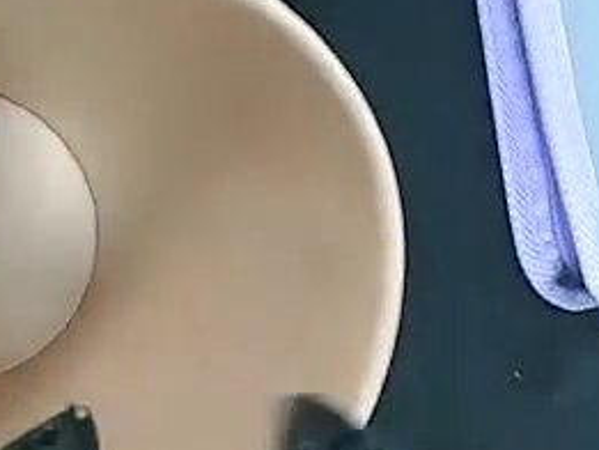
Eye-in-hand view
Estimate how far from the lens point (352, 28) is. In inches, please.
Along the camera's viewing axis, point (352, 28) is 9 inches out.
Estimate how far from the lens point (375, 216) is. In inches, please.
Along the camera's viewing axis, point (375, 216) is 5 inches out.
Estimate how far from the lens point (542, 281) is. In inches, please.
Along the camera's viewing axis, point (542, 281) is 10 inches out.
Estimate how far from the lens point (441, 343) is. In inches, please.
Along the camera's viewing axis, point (441, 343) is 10 inches out.
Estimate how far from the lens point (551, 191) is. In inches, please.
Along the camera's viewing axis, point (551, 191) is 10 inches out.
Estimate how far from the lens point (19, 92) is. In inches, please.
Along the camera's viewing axis, point (19, 92) is 7 inches out.
